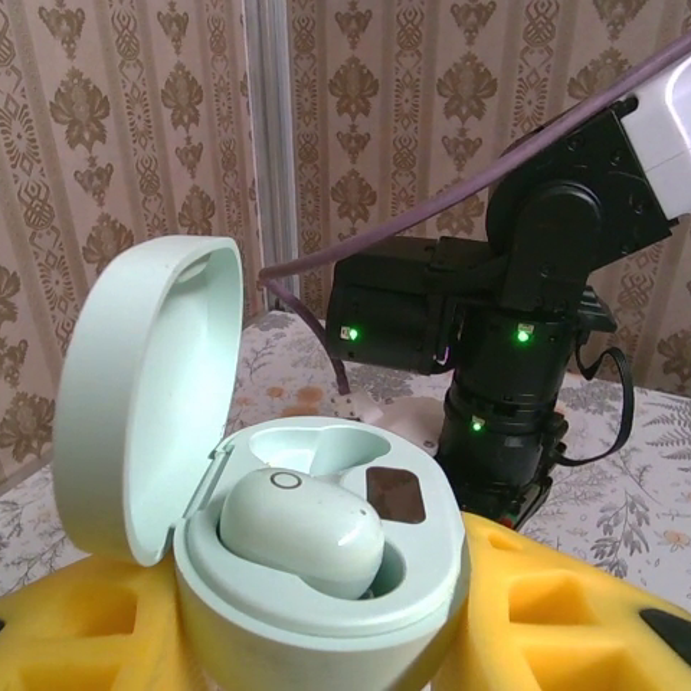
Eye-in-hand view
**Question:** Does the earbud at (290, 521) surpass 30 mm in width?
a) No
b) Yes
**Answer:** a

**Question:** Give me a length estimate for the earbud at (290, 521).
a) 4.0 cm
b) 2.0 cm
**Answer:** b

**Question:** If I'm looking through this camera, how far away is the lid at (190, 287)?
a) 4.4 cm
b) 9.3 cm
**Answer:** b

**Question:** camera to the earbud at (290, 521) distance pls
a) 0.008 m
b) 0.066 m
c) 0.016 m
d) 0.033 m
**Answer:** b

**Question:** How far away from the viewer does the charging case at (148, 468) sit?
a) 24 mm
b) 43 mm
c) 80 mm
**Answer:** c

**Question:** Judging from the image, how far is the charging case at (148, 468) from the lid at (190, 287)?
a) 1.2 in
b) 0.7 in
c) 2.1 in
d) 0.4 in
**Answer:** a

